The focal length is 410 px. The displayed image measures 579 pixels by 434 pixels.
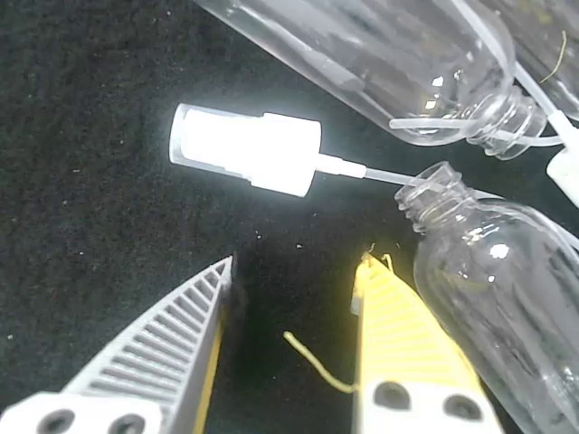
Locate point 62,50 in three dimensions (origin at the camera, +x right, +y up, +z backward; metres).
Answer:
(-0.078, 0.058, -0.147)

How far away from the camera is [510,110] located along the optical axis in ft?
0.41

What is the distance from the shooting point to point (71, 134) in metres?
0.14

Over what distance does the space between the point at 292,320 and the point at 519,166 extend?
102 millimetres

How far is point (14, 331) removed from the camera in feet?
0.47

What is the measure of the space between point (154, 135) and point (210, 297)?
0.234ft

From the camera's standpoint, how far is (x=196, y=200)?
0.14 metres

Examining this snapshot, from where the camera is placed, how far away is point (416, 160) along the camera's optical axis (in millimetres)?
153

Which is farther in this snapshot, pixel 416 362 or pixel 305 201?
pixel 305 201

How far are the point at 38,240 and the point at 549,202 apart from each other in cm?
18.7

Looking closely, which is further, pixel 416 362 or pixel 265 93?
pixel 265 93

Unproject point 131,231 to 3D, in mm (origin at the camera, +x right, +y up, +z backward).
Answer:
(-53, -7, -148)

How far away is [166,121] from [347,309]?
3.76 inches

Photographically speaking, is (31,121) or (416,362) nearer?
(416,362)

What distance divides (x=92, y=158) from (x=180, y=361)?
91mm

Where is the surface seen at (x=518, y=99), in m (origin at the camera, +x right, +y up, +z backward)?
(0.073, 0.035, -0.126)

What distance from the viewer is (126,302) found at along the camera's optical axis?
0.15m

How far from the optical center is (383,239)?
0.15 meters

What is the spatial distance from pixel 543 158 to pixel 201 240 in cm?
13.1

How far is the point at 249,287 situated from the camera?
14.9 cm

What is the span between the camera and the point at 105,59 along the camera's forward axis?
14.8cm
